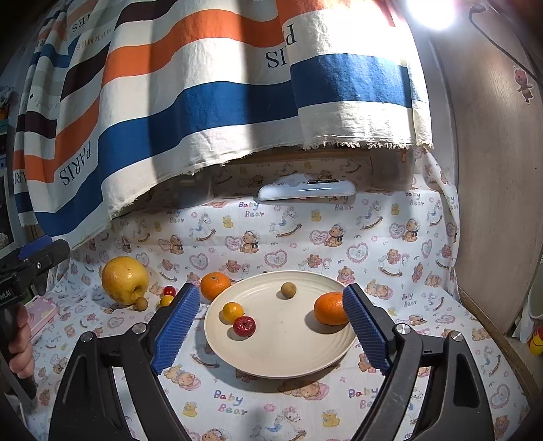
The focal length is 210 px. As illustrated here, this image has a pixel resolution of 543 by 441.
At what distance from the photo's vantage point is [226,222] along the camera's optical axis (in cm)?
31.3

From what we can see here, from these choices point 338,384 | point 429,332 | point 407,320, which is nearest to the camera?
point 338,384

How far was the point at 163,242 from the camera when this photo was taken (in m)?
0.34

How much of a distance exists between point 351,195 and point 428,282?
21.9 cm

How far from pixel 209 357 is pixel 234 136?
277 mm

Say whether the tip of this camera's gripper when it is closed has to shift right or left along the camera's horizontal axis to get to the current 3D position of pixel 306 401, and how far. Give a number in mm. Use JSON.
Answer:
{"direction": "right", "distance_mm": 31}

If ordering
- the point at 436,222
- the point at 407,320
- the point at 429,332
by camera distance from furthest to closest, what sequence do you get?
the point at 436,222 → the point at 407,320 → the point at 429,332

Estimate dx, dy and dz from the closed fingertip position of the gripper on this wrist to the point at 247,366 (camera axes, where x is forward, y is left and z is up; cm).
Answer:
(5.2, 2.6, -10.6)

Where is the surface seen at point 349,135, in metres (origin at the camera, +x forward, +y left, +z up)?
(0.206, -0.088, 0.105)

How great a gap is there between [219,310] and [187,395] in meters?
0.13

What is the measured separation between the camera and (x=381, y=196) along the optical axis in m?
0.28

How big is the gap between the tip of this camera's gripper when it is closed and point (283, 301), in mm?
174

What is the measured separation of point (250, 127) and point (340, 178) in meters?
0.20

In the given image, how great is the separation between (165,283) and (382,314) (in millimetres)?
380

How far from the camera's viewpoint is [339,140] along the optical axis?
0.699 feet

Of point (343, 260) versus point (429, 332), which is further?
point (343, 260)

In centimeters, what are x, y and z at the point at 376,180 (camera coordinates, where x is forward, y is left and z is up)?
(31.9, -17.9, 8.2)

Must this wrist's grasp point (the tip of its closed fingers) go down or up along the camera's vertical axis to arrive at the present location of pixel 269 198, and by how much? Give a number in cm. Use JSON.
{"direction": "up", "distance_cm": 7.9}

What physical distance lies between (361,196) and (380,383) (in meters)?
0.25

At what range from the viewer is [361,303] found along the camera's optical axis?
86 millimetres

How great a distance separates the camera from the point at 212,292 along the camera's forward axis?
0.30 m

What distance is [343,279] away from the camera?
0.32 m

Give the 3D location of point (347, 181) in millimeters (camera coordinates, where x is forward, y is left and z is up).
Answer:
(271, -106, 65)

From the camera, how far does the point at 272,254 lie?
0.33 metres

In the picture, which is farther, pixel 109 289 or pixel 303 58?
pixel 109 289

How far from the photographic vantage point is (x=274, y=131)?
309 mm
